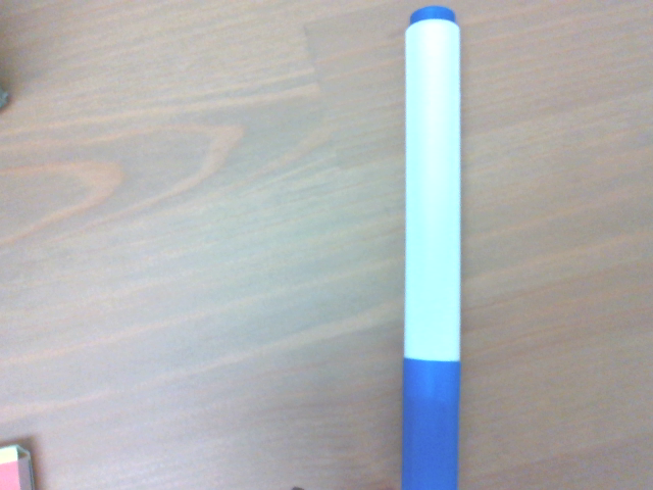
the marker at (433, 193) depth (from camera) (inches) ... 6.4
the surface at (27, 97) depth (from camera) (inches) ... 7.2
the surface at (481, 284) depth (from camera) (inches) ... 6.6
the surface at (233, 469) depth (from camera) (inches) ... 6.4
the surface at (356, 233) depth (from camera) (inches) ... 6.8
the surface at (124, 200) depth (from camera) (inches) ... 6.9
